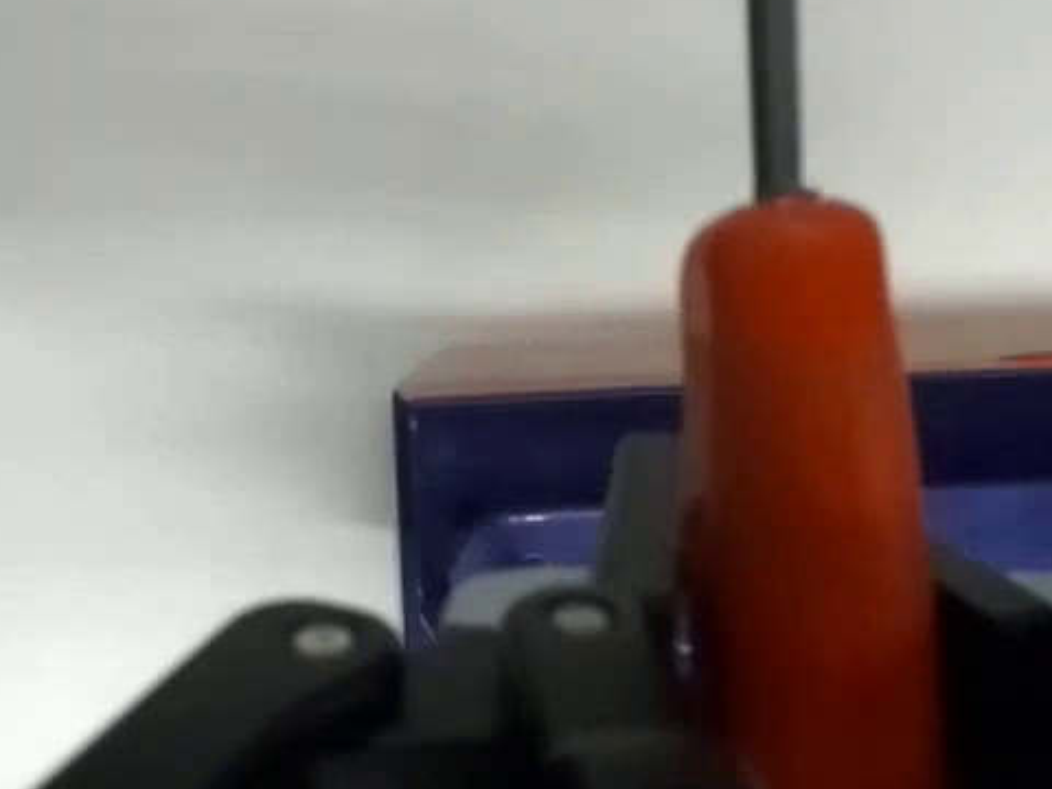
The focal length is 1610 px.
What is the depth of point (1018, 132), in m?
0.329
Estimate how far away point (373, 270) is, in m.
0.316
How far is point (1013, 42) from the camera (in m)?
0.328
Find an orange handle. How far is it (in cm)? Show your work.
Pixel: (801, 467)
Opposite edges: (685, 569), (923, 546)
Span in pixels = sqrt((923 - 685)**2 + (569 - 546)**2) = 239 px
Actual span ~ 2.0 cm
Distance = focal length * actual span / span in pixels = 1610 * 2.0 / 239 = 13.5 cm
